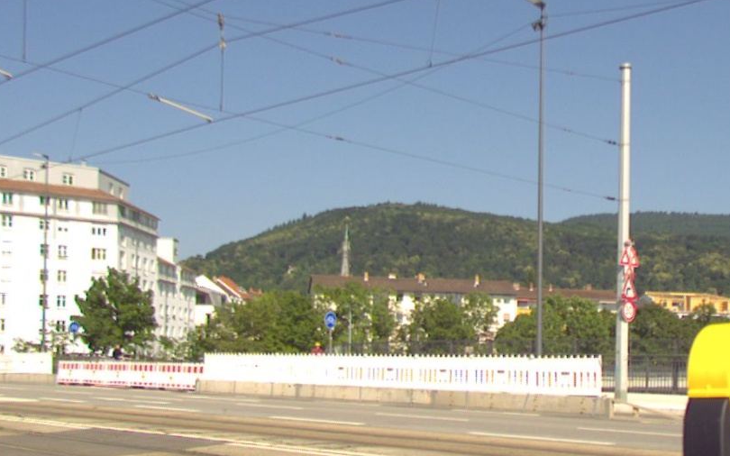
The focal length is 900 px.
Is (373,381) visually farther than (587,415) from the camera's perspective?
Yes

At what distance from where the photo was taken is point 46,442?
13057 mm

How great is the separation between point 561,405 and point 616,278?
4995 mm

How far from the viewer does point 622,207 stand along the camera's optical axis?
84.0 feet

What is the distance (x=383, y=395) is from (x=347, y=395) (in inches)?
64.5

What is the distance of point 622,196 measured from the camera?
25576 mm

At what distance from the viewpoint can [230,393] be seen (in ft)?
106

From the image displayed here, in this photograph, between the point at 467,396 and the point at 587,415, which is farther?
the point at 467,396

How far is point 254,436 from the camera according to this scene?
1382cm

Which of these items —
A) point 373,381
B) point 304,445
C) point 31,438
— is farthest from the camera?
point 373,381

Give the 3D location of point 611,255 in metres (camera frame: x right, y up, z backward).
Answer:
(7.12, -0.74, -25.40)

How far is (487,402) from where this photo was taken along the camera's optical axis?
938 inches

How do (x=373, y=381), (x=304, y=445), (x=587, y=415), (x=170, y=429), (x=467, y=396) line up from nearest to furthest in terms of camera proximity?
(x=304, y=445) → (x=170, y=429) → (x=587, y=415) → (x=467, y=396) → (x=373, y=381)

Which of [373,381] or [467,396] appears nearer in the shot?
[467,396]

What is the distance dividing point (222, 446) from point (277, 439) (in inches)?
49.3

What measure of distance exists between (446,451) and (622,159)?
16578 mm

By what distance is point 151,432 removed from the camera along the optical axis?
14470 mm

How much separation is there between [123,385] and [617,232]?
75.5ft

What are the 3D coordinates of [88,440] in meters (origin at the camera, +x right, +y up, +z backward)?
(-3.95, -2.98, -13.18)

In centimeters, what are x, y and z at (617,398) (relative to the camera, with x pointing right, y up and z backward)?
(723, -470, -2484)

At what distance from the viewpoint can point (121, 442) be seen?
41.2ft

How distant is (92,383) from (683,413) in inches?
1085

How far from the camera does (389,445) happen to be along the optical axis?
40.0ft
